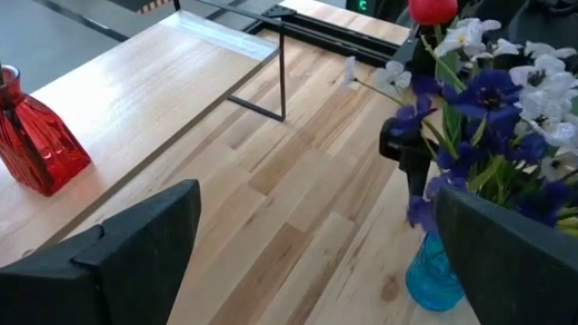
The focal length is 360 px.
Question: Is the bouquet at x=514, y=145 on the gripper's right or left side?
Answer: right

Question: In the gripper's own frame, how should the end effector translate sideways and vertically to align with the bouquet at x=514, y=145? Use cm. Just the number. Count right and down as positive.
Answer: (12.2, 2.1)

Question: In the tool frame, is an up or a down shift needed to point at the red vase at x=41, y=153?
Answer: down

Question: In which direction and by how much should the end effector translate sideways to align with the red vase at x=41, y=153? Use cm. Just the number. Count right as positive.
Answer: -22.9

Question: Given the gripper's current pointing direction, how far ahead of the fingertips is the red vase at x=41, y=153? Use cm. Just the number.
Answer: 19.3

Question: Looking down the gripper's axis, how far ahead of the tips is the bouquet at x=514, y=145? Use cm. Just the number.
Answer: 10.2

